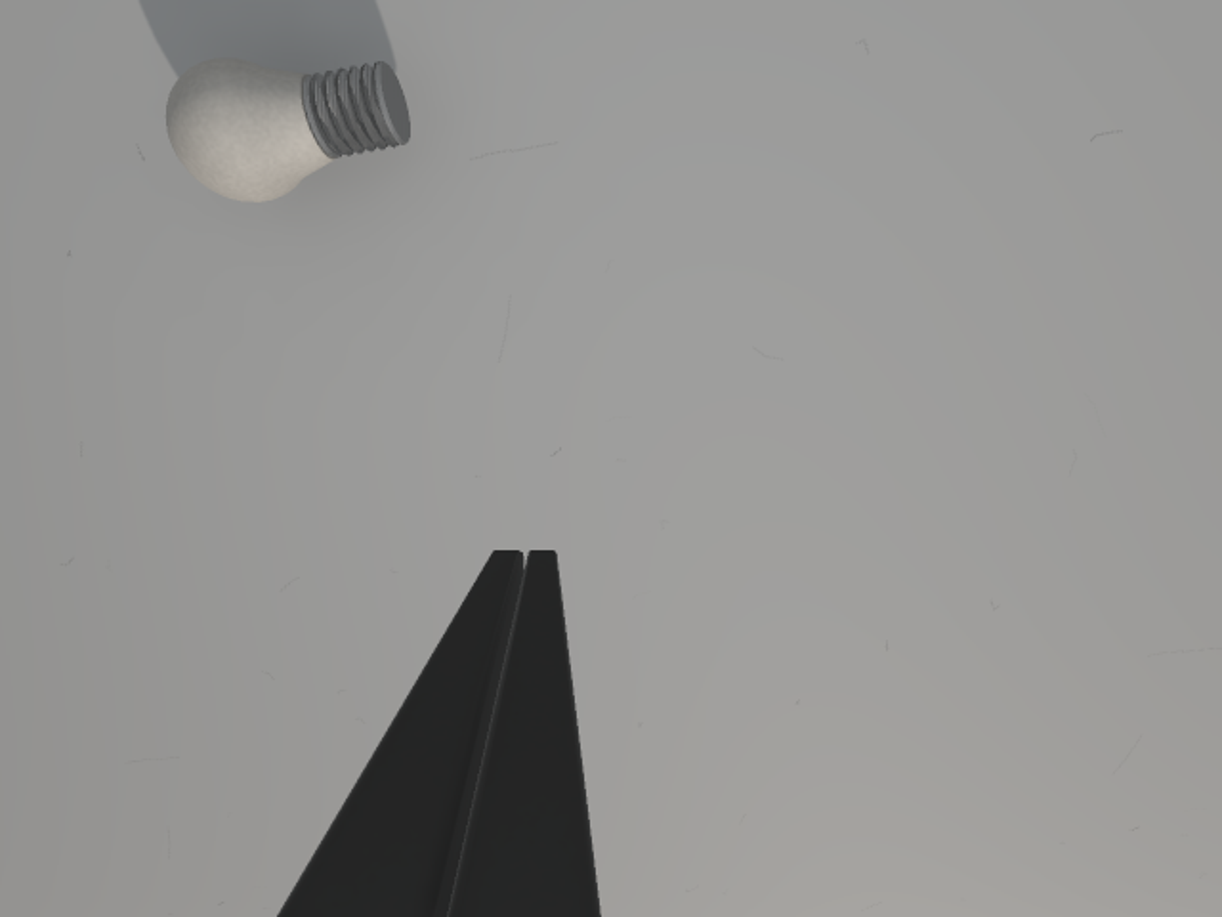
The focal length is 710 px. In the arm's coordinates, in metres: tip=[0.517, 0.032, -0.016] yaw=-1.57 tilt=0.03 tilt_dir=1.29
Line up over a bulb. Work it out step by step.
Bulb: at (279, 123)
Where the gripper would land: (573, 411)
Gap right in the picture ≈ -0.040 m
Gap up in the picture ≈ 0.051 m
Picture right, in the arm's axes = (cos(yaw), sin(yaw)) = (cos(-1.57), sin(-1.57)) = (0.001, -1.000)
Picture up, in the arm's axes = (-sin(yaw), cos(yaw)) = (1.000, 0.001)
Move = gap right × picture right + gap up × picture up = -0.040 × (0.001, -1.000) + 0.051 × (1.000, 0.001) = (0.051, 0.040) m
Target = tip + move = (0.517, 0.032) + (0.051, 0.040) = (0.568, 0.072) m
Length of the move = √(0.051² + 0.040²) = 0.065 m
Lined up before moving (within 0.02 m)? 0.065 ≥ 0.02, so no
